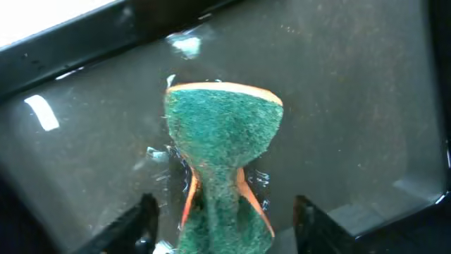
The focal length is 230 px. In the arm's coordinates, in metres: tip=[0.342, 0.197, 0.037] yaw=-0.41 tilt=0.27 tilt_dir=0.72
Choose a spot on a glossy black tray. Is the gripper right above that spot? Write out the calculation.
Glossy black tray: at (366, 92)
Spot straight below the gripper: (220, 193)
Error right in the picture ≈ 0.092 m
Error up in the picture ≈ 0.047 m
Picture right, in the arm's axes = (cos(yaw), sin(yaw)) = (cos(-0.41), sin(-0.41)) = (0.917, -0.399)
Picture up, in the arm's axes = (-sin(yaw), cos(yaw)) = (0.399, 0.917)
Move = error right * picture right + error up * picture up = 0.092 * (0.917, -0.399) + 0.047 * (0.399, 0.917) = (0.103, 0.006) m
Target = tip + move = (0.342, 0.197) + (0.103, 0.006) = (0.445, 0.203) m
Length of the move = sqrt(0.103^2 + 0.006^2) = 0.103 m
Lined up (within 0.02 m)? 0.103 >= 0.02, so no
